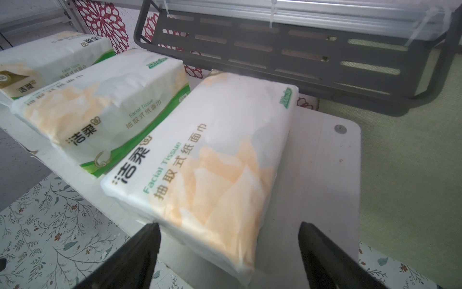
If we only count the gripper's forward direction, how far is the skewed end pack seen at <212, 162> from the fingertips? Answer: 1.1 cm.
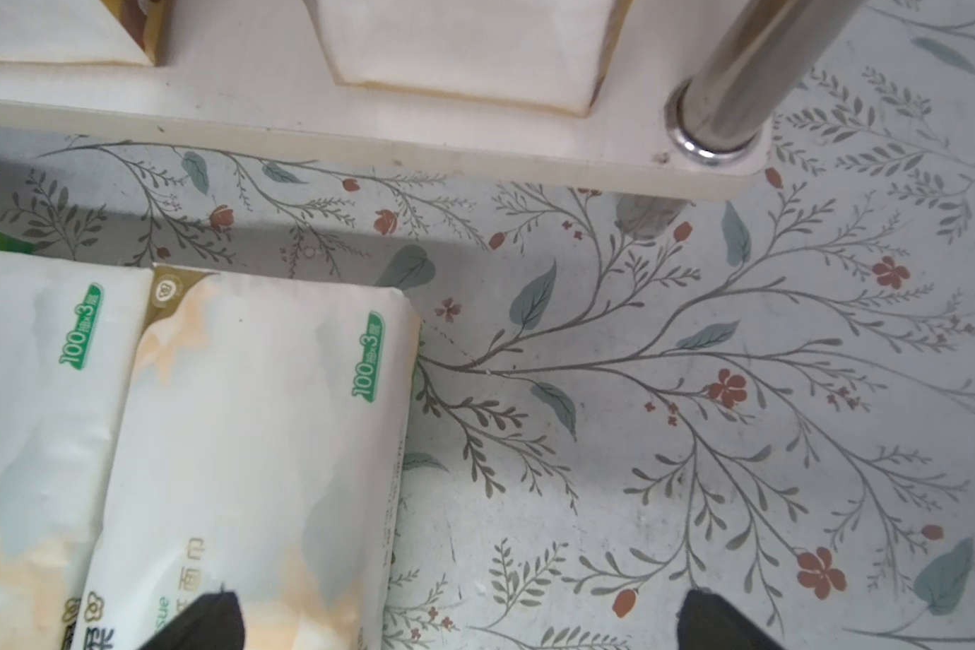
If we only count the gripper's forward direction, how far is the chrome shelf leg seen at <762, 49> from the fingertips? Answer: 7.6 cm.
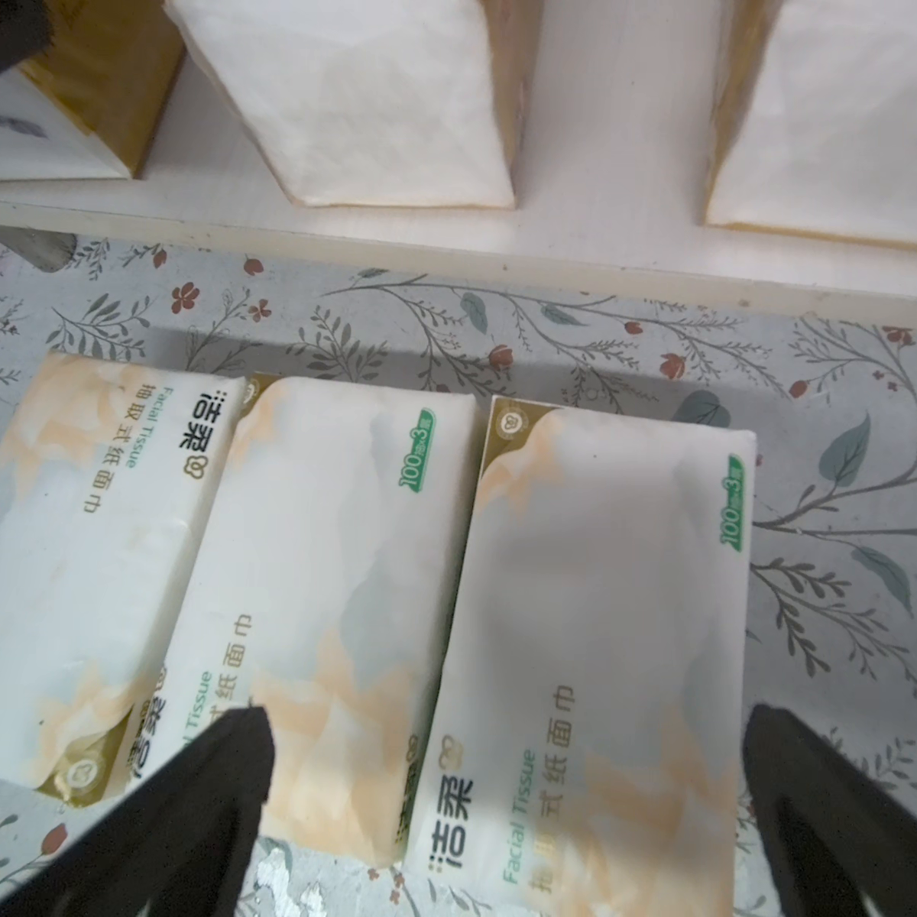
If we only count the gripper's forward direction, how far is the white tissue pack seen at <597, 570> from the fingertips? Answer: 5.9 cm.
